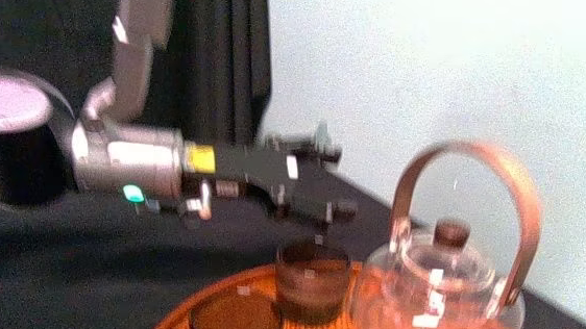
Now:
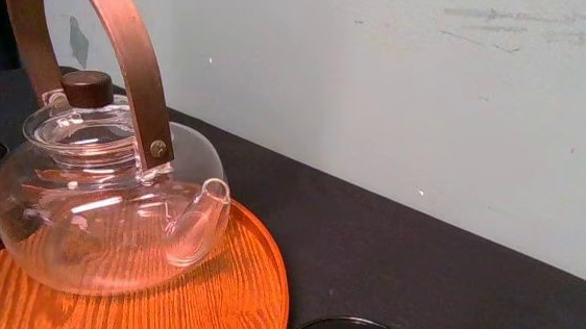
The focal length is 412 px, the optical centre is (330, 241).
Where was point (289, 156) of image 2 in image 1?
hidden
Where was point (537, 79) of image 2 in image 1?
out of view
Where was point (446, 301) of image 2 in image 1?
out of view
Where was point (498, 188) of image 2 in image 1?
out of view
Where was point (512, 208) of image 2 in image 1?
out of view
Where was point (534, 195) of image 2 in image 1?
out of view
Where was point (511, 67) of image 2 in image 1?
out of view
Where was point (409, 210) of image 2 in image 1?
out of view
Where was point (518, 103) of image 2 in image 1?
out of view
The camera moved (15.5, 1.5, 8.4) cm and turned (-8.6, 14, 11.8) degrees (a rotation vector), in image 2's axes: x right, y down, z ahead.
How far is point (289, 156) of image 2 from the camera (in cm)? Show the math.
Match in image 1: hidden, so can't triangulate
Estimated depth ~ 46.0 cm
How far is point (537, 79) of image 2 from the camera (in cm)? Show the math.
Match in image 1: out of view, so can't triangulate
Estimated depth ~ 27.5 cm
